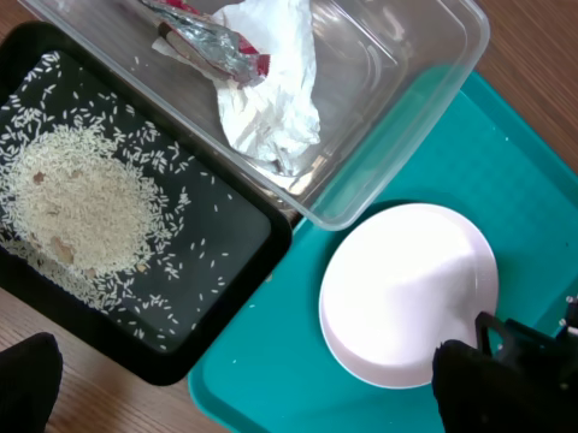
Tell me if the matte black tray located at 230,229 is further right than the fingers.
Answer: No.
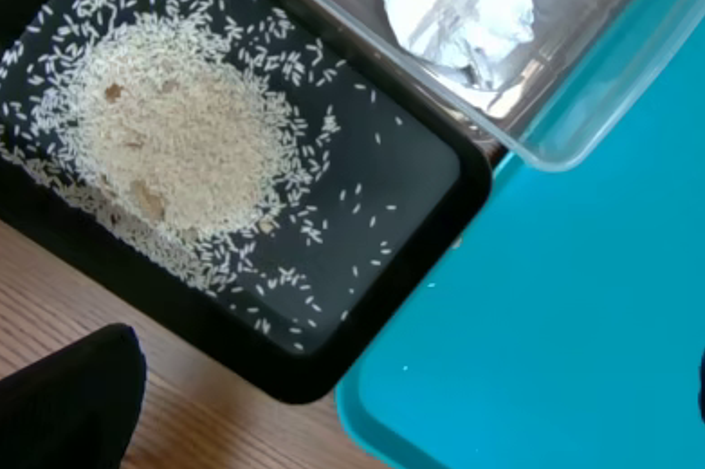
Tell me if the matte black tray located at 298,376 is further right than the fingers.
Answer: No.
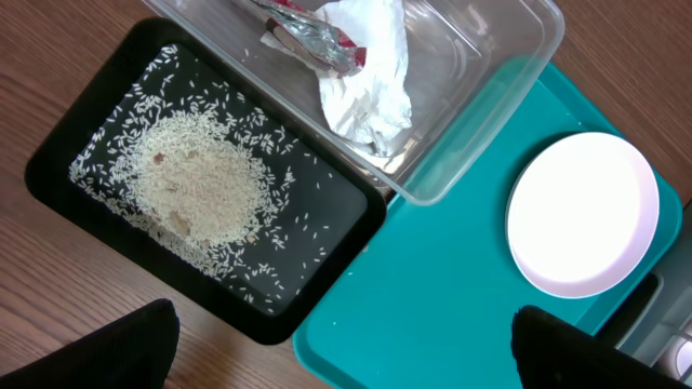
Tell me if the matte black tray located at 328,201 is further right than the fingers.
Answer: No.
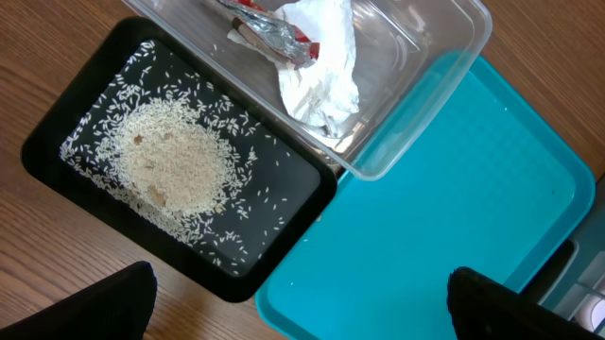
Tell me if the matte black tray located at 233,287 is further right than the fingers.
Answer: No.
